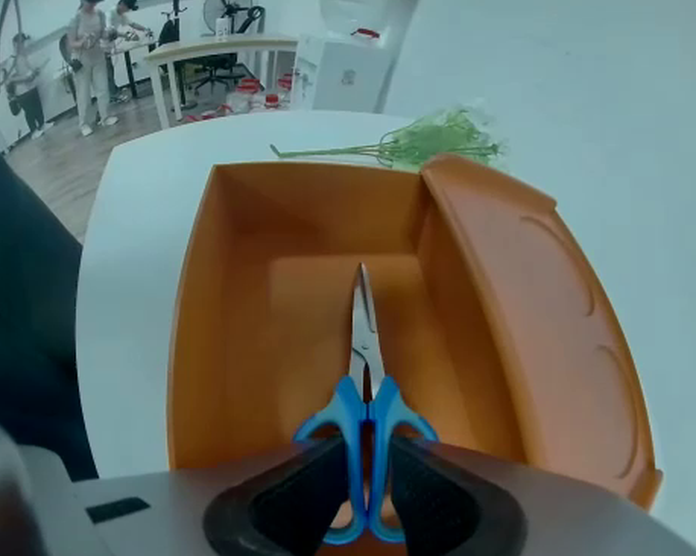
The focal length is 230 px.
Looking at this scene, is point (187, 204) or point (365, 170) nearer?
point (365, 170)

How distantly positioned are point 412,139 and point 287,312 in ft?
0.742

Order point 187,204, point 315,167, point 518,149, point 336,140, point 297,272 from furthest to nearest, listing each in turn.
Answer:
point 518,149 → point 336,140 → point 187,204 → point 297,272 → point 315,167

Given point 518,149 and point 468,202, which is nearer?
point 468,202

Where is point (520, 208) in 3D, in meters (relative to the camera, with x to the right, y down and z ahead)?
(0.133, -0.060, 0.153)

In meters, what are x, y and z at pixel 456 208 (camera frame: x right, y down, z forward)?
(0.063, -0.043, 0.129)

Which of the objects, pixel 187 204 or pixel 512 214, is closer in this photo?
pixel 512 214

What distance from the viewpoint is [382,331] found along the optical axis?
0.138 meters

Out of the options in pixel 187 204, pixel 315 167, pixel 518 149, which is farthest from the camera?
pixel 518 149

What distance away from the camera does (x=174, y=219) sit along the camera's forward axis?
0.559 ft

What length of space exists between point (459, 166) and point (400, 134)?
0.436 feet

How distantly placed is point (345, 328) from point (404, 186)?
0.098 metres

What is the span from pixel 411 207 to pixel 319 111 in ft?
0.963

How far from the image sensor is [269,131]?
0.270 meters

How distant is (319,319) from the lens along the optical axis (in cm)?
13.6

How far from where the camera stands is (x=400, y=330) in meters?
0.140

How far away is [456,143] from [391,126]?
0.149 m

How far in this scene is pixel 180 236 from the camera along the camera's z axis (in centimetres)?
16.2

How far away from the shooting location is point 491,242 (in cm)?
12.2

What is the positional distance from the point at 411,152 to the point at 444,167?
0.118 m

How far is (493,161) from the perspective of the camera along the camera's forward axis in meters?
0.236

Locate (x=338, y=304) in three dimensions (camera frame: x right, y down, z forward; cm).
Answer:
(-0.6, 1.7, 14.4)

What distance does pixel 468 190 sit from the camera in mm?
143
